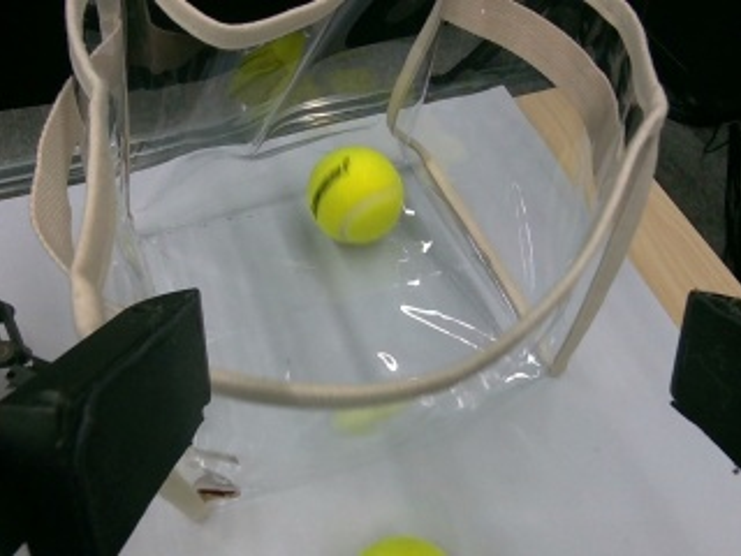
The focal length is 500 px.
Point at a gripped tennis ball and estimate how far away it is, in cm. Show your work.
Location: (355, 191)
Edge pixels: (355, 147), (355, 244)
Apparent span = 244 - 147 = 97 px
Real span ≈ 6.9 cm
Depth = focal length · real span / apparent span = 500 · 6.9 / 97 = 35.6 cm
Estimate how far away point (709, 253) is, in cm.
43.8
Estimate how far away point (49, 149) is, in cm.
18.9
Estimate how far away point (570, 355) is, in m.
0.329
